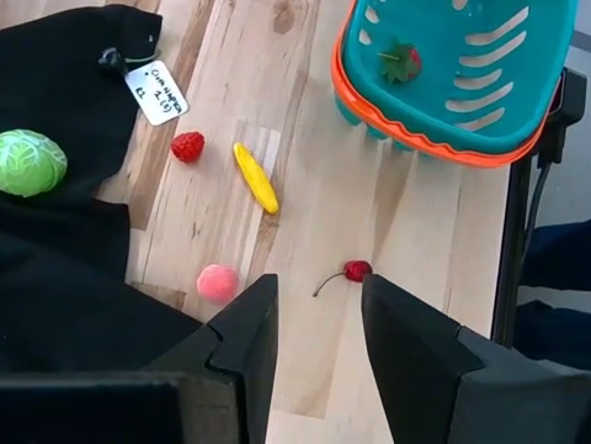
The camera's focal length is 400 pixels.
With y measured downward from the top of the image, whose center has the higher y number, the red strawberry @ (x=187, y=142) or the pink ball @ (x=218, y=279)? the pink ball
Is the white tag @ (x=153, y=85) less or more of a hazard to an arm working on the right side of the view than to one on the left? less
If the gripper was sweeping leftward in the camera view to line up with the white tag @ (x=153, y=85) and stopped now, which describes its error, stopped short or overshot? stopped short
Suppose the picture is rotated 360 degrees. Which side of the gripper would the pink ball @ (x=218, y=279) then be on, left or right? left
